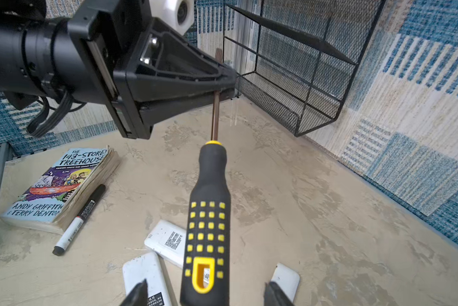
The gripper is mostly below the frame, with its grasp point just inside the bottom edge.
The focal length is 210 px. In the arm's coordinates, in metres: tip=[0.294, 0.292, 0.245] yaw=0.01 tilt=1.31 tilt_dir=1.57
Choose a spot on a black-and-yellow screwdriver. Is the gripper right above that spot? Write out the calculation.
Black-and-yellow screwdriver: at (207, 231)
Spot straight below the gripper: (204, 297)
Error right in the image ≈ 0.001 m
Error up in the image ≈ 0.022 m
Image right, in the arm's axes = (cos(yaw), sin(yaw)) = (cos(0.01), sin(0.01)) = (1.000, 0.010)
Image up, in the arm's axes = (-sin(yaw), cos(yaw)) = (-0.010, 1.000)
Move = error right · image right + error up · image up = 0.001 · (1.000, 0.010) + 0.022 · (-0.010, 1.000) = (0.001, 0.022) m
Goal = tip + move = (0.294, 0.292) + (0.001, 0.022) = (0.295, 0.314) m
Length of the move = √(0.001² + 0.022²) = 0.022 m
Lined up (within 0.02 m)? 0.022 ≥ 0.02, so no
